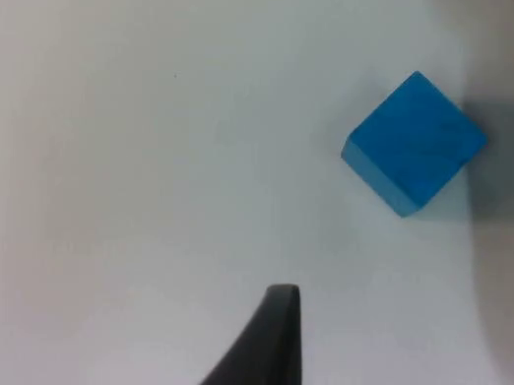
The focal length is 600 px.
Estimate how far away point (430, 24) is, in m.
0.352
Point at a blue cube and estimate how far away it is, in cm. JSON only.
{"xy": [414, 144], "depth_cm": 28.7}
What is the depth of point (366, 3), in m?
0.353
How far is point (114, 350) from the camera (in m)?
0.310
